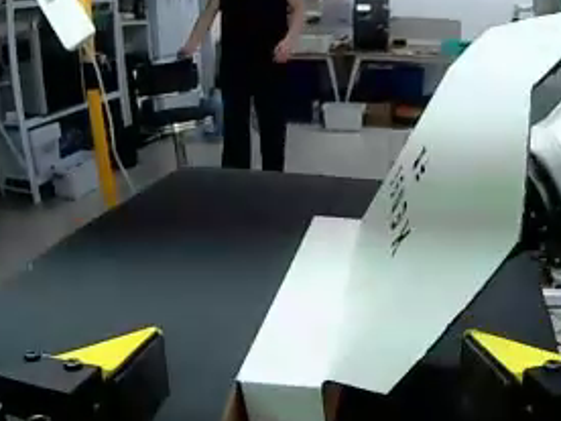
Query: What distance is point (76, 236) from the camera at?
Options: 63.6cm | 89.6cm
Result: 63.6cm
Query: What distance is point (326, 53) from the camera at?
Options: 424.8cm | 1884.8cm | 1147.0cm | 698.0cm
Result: 424.8cm
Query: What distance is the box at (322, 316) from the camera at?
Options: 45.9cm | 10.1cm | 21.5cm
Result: 21.5cm
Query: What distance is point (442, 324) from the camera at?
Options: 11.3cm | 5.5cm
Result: 11.3cm
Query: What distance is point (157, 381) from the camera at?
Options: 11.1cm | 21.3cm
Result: 11.1cm
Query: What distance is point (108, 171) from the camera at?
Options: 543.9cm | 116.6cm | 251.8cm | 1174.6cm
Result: 116.6cm
